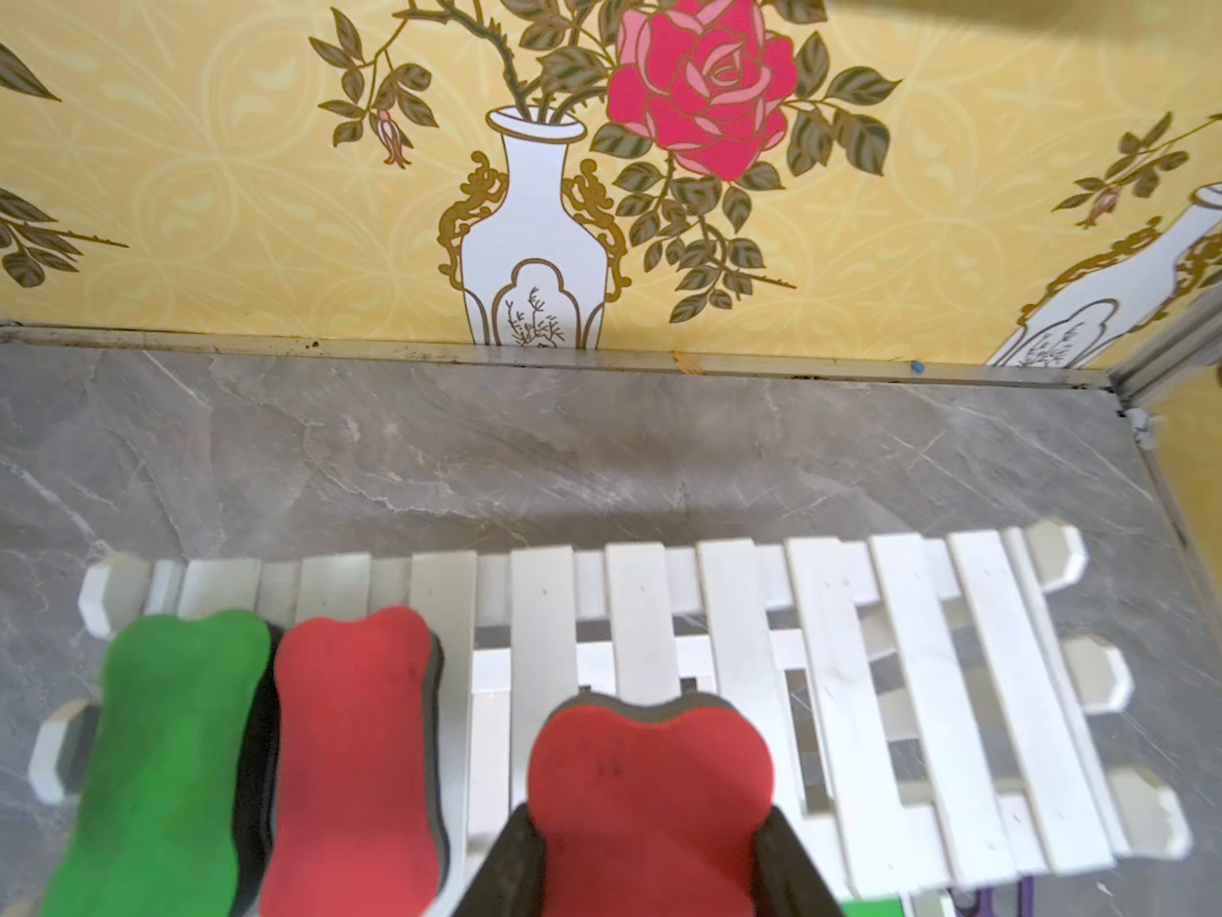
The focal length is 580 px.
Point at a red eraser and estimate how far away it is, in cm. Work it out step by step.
Position in the image: (647, 767)
Edges: (544, 868), (754, 868)
Span in pixels = 754 - 544 = 210 px
Physical span ~ 3.0 cm
Depth = focal length * physical span / span in pixels = 580 * 3.0 / 210 = 8.3 cm
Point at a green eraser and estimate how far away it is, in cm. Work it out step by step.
Position in the image: (157, 786)
Edges: (87, 772), (261, 817)
Span in pixels = sqrt((261 - 87)**2 + (817 - 772)**2) = 180 px
Physical span ~ 4.0 cm
Depth = focal length * physical span / span in pixels = 580 * 4.0 / 180 = 12.9 cm
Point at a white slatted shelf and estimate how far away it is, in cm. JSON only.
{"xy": [910, 686], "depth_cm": 18.7}
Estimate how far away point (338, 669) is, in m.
0.149
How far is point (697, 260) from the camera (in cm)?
50.8
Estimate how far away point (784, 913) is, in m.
0.069
